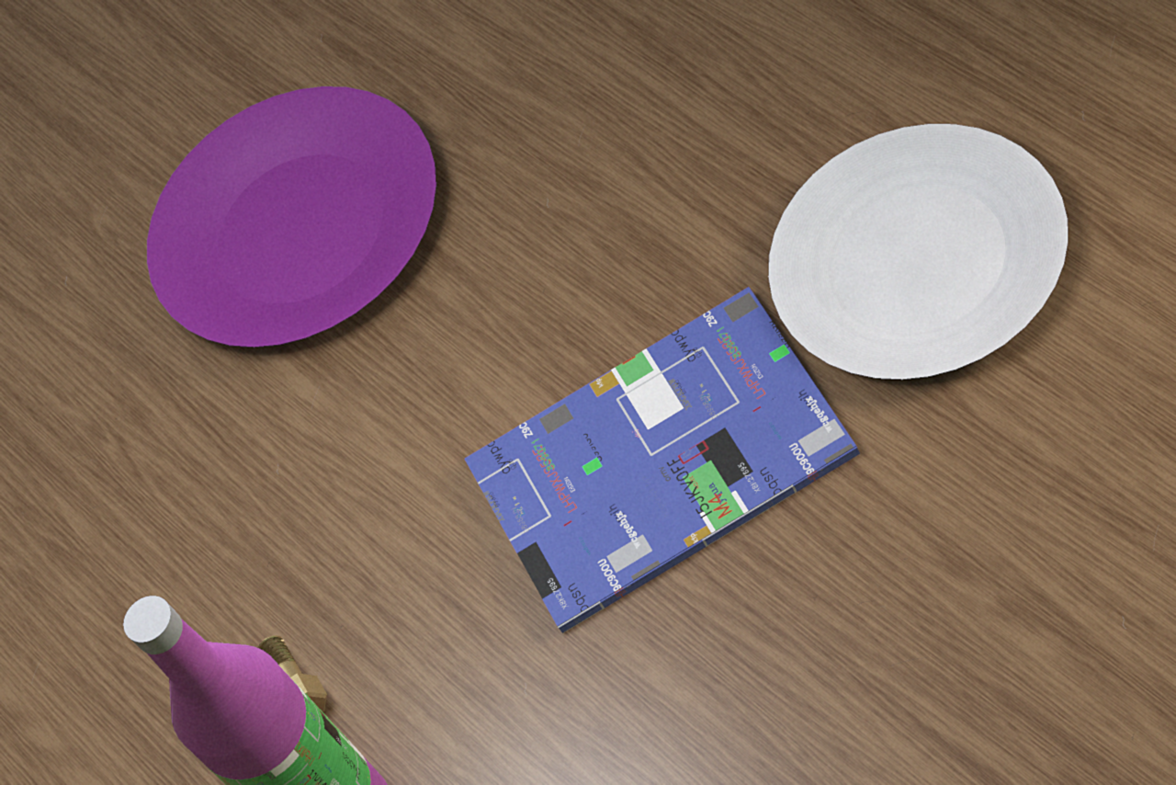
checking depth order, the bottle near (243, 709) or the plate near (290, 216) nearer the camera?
The bottle.
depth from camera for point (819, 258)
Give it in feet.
6.5 ft.
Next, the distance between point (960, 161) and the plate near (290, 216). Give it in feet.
1.7 ft.
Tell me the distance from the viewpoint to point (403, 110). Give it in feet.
7.0 ft.
